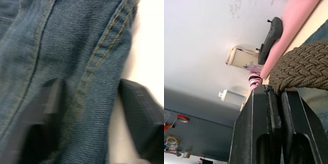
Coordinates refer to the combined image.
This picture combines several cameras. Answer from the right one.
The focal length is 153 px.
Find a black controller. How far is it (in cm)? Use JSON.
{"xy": [272, 36], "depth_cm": 56.3}
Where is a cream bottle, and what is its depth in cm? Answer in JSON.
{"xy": [240, 56], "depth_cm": 75.8}
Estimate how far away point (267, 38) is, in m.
0.631
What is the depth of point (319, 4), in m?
0.419
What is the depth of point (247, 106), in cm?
6.8
